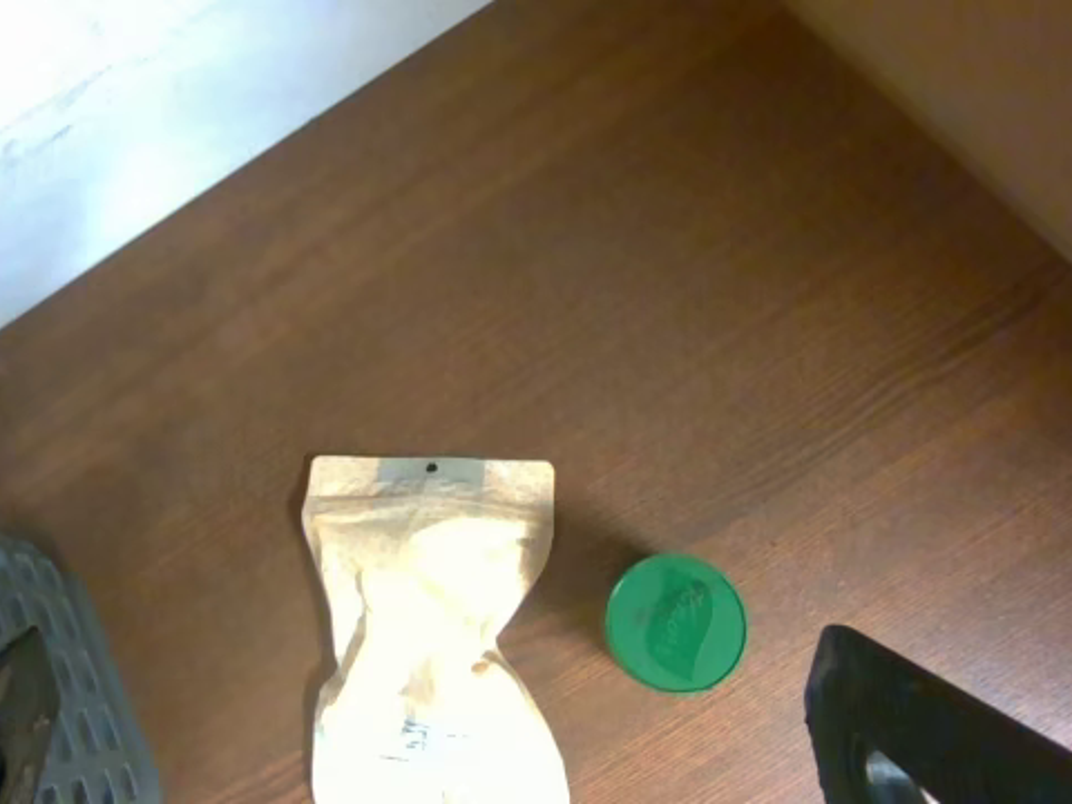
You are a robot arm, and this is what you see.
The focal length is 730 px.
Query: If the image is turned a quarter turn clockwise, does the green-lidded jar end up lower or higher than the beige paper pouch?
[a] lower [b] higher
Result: a
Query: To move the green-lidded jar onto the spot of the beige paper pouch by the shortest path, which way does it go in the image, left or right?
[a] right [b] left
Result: b
